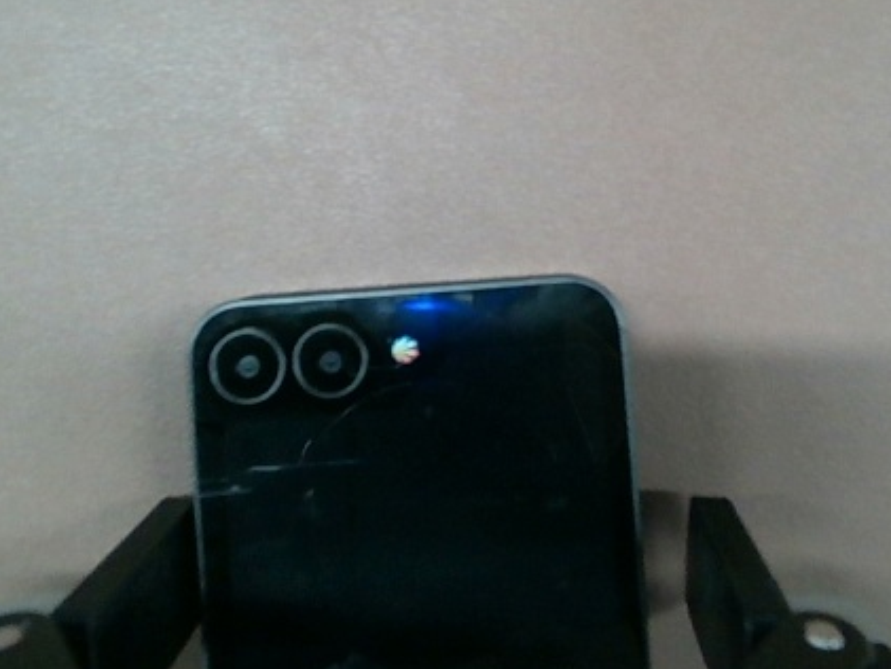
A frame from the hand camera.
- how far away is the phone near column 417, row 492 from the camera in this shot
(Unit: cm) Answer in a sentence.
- Measured from the camera, the phone near column 417, row 492 is 13.4 centimeters away.
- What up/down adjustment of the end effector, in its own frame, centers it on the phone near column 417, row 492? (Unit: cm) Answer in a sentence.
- For the arm to point straight at the phone near column 417, row 492, its up/down shift in the gripper's own frame is 1.8 centimeters up.
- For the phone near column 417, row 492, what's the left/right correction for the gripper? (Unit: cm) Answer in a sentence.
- The side-to-side move that centers the gripper on the phone near column 417, row 492 is 0.5 centimeters to the left.
